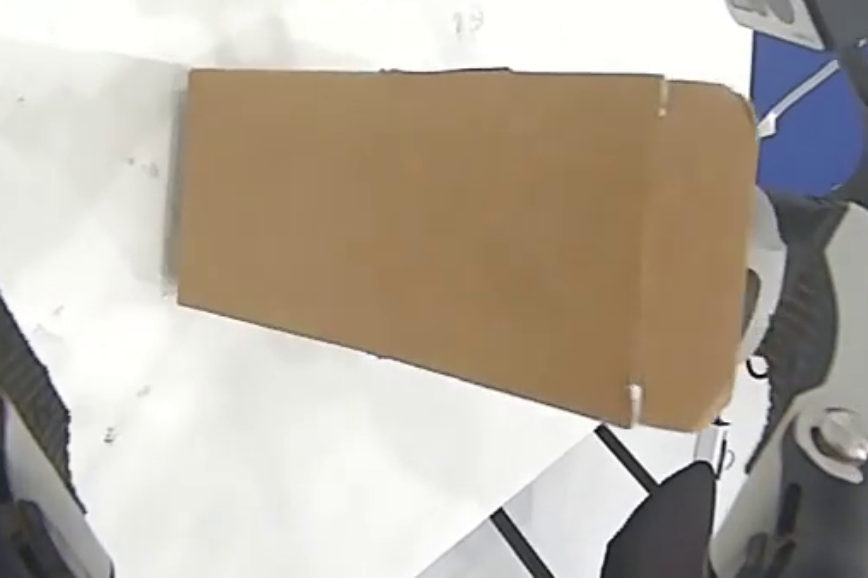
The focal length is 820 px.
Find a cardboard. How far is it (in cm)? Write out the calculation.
Position in the image: (521, 233)
Edge pixels: (449, 372), (474, 71)
Span in the image = sqrt((474 - 449)^2 + (372 - 71)^2) = 302 px
True span ≈ 7.6 cm
Depth = focal length * true span / span in the image = 820 * 7.6 / 302 = 20.6 cm
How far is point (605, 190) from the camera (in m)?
0.183
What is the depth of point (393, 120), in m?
0.216
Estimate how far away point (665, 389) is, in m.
0.180
